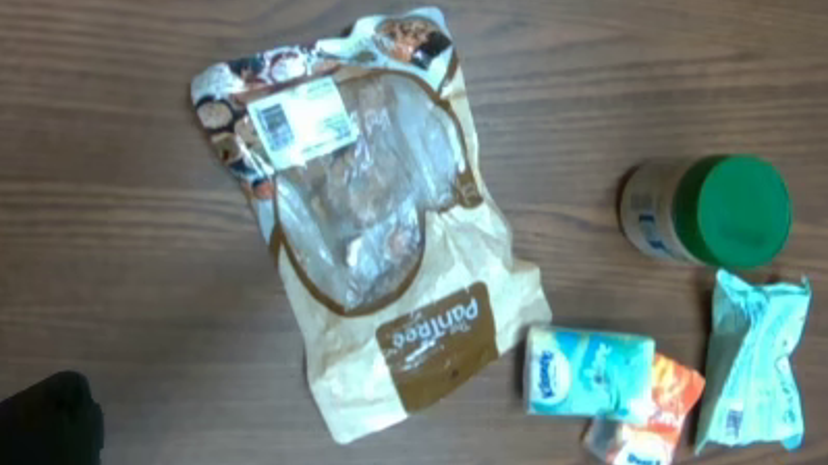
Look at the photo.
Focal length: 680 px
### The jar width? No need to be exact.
It measures about 6 centimeters.

